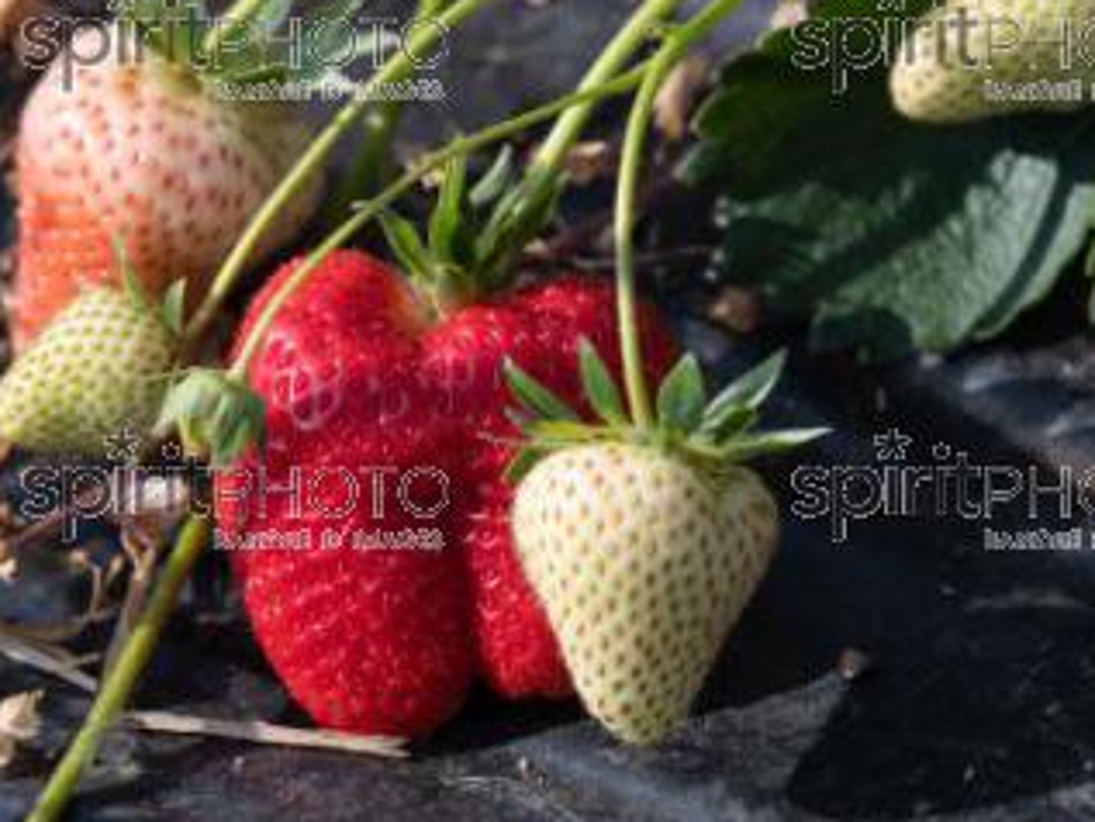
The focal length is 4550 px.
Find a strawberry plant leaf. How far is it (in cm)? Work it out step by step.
Pixel: (889, 181)
Edge pixels: (723, 81), (1055, 281)
Span in the image = sqrt((1055 - 723)^2 + (281 - 81)^2) = 388 px
Actual span: about 4.3 cm
Distance = focal length * actual span / span in the image = 4550 * 4.3 / 388 = 50.4 cm
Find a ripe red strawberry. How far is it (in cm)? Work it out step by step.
Pixel: (433, 492)
Edge pixels: (364, 730), (423, 295)
Span in the image = sqrt((423 - 364)^2 + (730 - 295)^2) = 439 px
Actual span: about 4.4 cm
Distance = focal length * actual span / span in the image = 4550 * 4.4 / 439 = 45.6 cm
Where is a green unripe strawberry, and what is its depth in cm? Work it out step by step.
Pixel: (644, 537)
Edge pixels: (626, 740), (685, 357)
Span in the image = sqrt((685 - 626)^2 + (740 - 357)^2) = 388 px
Actual span: about 3.8 cm
Distance = focal length * actual span / span in the image = 4550 * 3.8 / 388 = 44.6 cm
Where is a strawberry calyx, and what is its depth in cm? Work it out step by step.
Pixel: (668, 426)
Edge pixels: (509, 412), (827, 429)
Span in the image = sqrt((827 - 509)^2 + (429 - 412)^2) = 318 px
Actual span: about 3.1 cm
Distance = focal length * actual span / span in the image = 4550 * 3.1 / 318 = 44.4 cm
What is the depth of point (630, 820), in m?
0.455
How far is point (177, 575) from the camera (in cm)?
47.1
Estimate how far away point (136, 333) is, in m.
0.466
